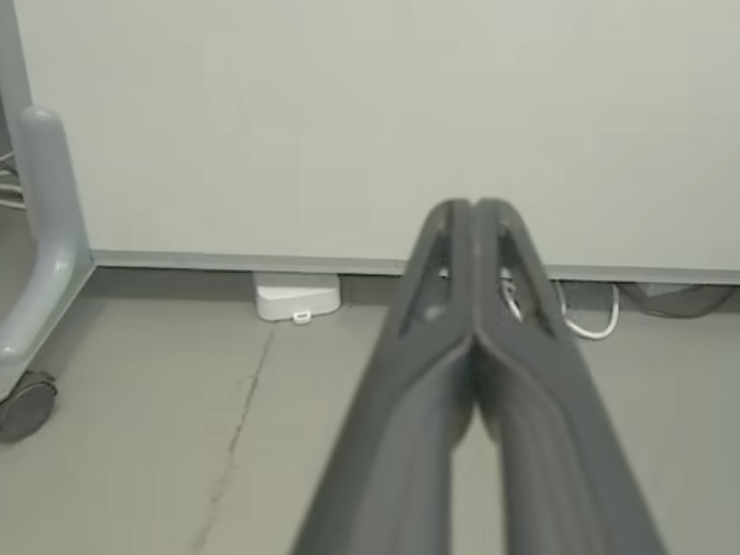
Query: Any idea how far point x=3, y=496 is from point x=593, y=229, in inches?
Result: 23.8 inches
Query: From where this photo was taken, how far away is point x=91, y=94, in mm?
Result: 746 millimeters
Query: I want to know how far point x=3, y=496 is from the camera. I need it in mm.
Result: 713 millimeters
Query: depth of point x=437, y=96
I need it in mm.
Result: 712 millimeters
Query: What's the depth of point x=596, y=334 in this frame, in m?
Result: 0.842 meters
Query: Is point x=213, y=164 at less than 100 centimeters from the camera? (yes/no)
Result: yes
